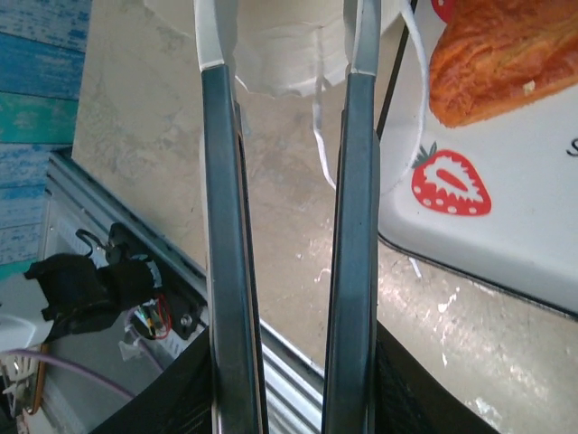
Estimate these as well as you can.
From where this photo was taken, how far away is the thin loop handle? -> 32 cm
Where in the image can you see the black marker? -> not in this picture
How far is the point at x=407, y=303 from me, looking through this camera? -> 30 cm
